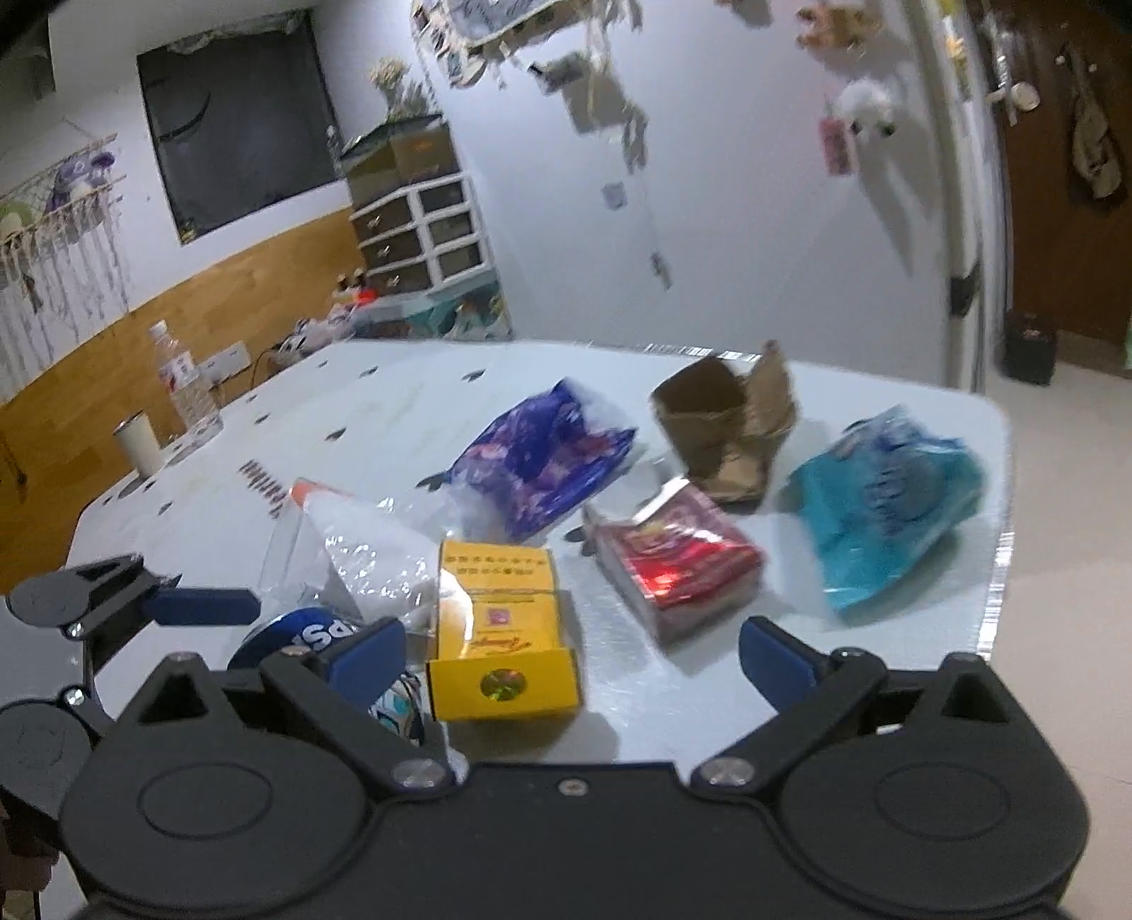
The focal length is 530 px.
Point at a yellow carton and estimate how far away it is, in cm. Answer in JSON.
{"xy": [501, 662], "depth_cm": 17.8}
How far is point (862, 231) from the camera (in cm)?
70.0
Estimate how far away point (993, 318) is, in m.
1.741
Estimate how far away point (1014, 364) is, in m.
1.564
